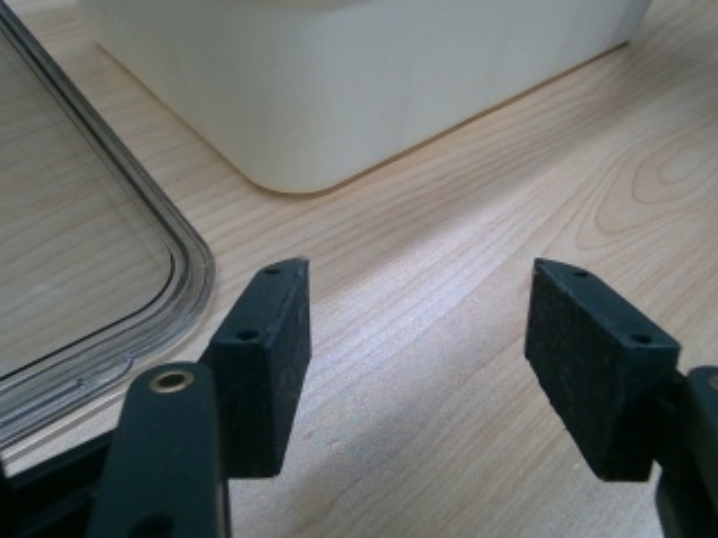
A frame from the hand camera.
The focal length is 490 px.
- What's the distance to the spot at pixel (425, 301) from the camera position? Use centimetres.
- roughly 15.7 cm
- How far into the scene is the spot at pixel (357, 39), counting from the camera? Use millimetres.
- roughly 145 mm
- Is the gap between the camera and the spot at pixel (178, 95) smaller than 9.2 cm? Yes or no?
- no
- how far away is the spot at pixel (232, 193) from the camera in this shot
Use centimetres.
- roughly 18.6 cm
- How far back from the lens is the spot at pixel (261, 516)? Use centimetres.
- roughly 11.3 cm
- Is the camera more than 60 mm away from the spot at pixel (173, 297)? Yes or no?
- yes
